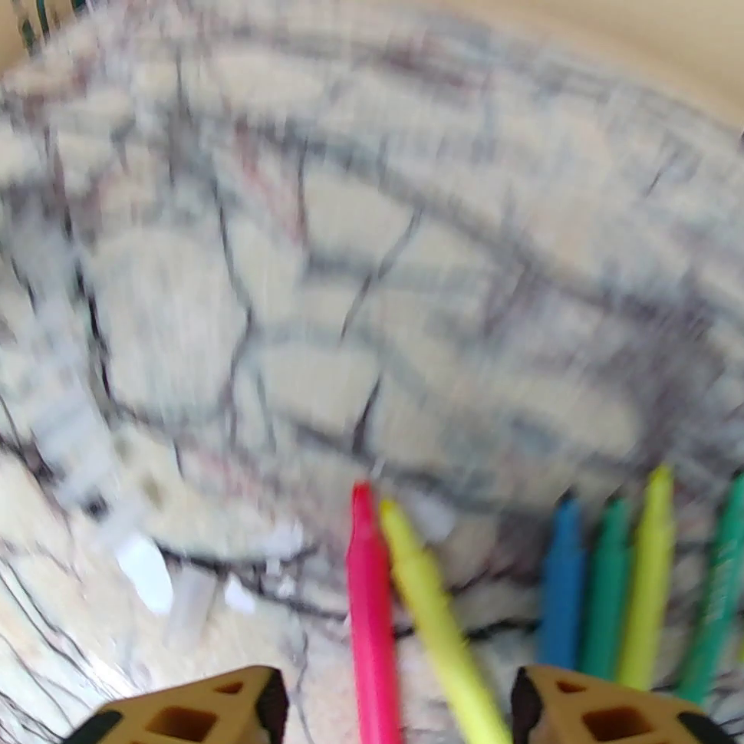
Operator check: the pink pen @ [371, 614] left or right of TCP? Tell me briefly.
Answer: My answer: left.
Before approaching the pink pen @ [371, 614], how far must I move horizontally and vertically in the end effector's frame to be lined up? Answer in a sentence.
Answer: Move the gripper 13 mm to the left and 66 mm down.
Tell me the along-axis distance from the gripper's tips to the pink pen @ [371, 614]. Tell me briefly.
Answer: 63 mm forward.
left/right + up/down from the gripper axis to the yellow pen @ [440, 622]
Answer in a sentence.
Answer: The gripper should go 12 mm to the right and 69 mm down.
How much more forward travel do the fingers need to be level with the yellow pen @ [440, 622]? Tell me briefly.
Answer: About 61 mm along the axis.
